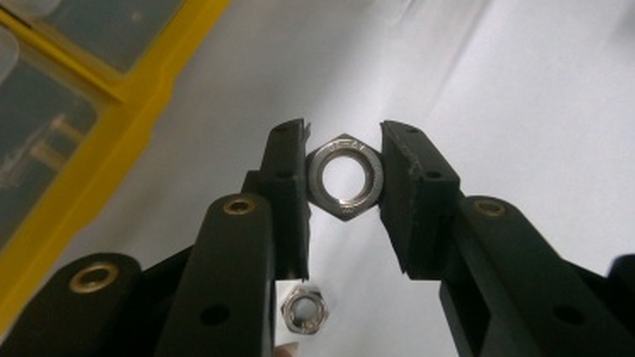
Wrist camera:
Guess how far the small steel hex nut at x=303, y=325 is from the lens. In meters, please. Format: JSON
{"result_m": 0.183}
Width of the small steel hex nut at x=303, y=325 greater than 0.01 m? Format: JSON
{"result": true}
